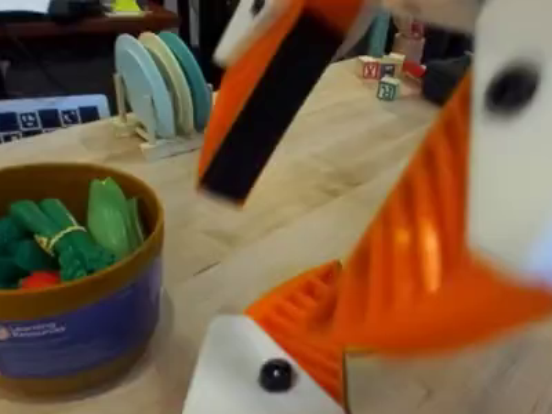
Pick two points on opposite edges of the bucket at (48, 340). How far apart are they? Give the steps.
True size ≈ 15.2 cm
Edges: (32, 164), (32, 393)
Size in pixels = 393 - 164 = 229 px
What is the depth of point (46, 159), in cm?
54.6
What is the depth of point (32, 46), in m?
1.315
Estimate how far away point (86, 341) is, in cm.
28.6
